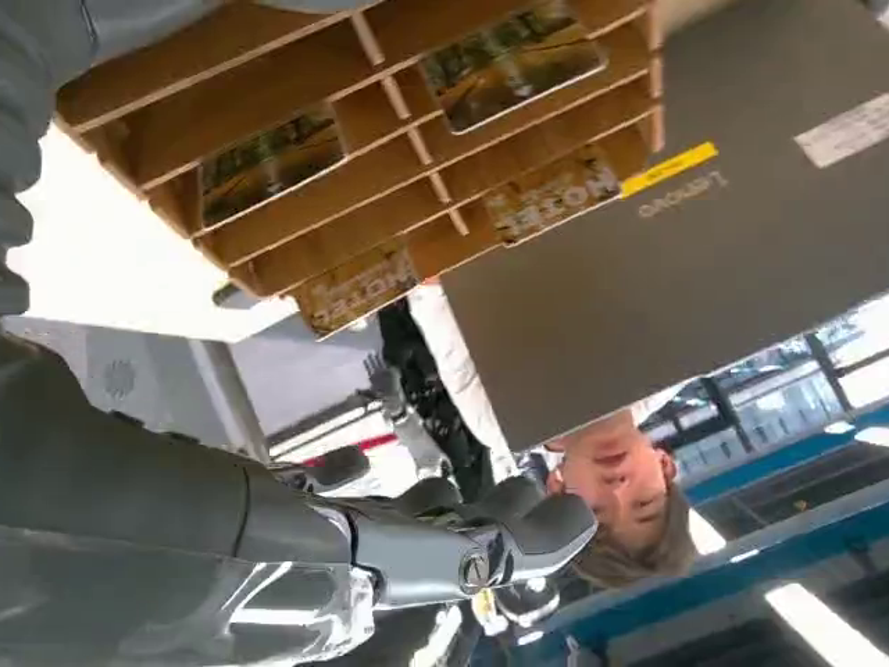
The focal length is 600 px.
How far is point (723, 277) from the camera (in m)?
0.39
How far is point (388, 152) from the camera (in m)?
0.25
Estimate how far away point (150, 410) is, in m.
1.47
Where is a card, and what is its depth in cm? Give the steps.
Location: (261, 167)
Endpoints: (202, 195), (338, 132)
Apparent size = sqrt((338 - 202)**2 + (195 - 132)**2) = 150 px
Actual size ~ 5.2 cm
Depth = focal length * actual size / apparent size = 600 * 5.2 / 150 = 20.8 cm
